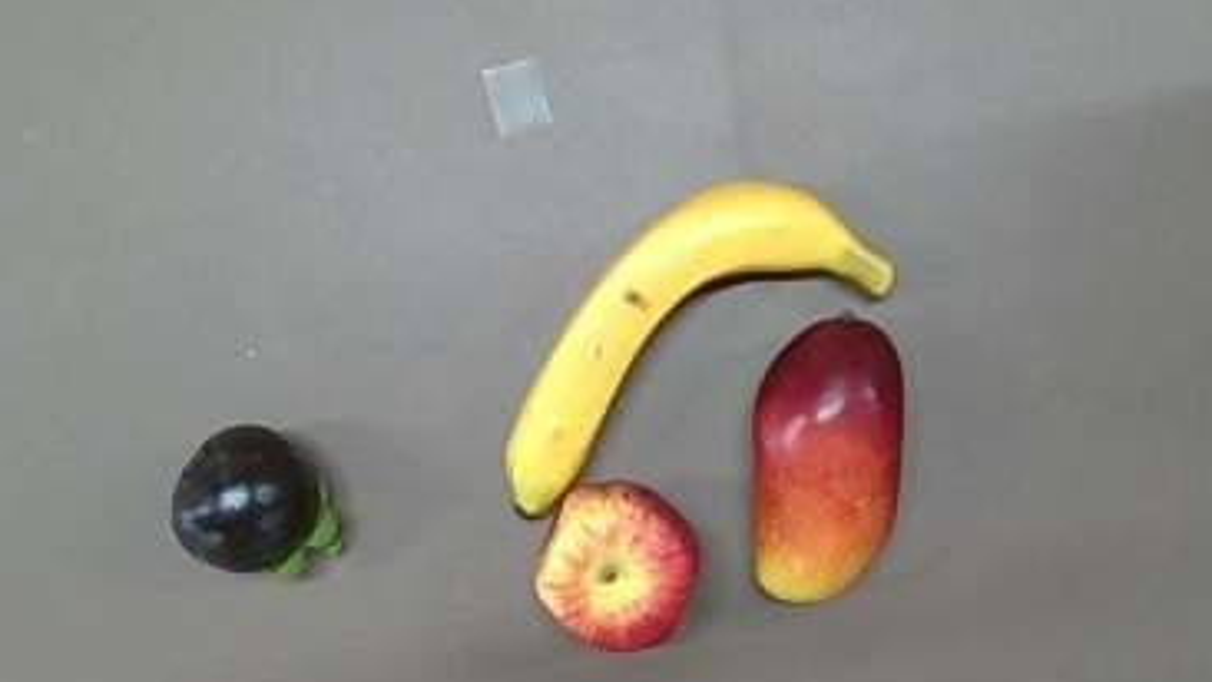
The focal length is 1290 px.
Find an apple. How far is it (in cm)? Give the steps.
Position in the image: (617, 564)
Edge pixels: (590, 640), (647, 489)
Size in the image = √((647 − 590)² + (640 − 489)²) = 161 px
True size ≈ 6.7 cm
Depth = focal length × true size ÷ size in the image = 1290 × 6.7 ÷ 161 = 53.7 cm
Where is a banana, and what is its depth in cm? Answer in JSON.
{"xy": [750, 226], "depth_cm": 52.9}
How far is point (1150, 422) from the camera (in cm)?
57.0
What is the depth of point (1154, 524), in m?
0.576
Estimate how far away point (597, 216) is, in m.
0.561
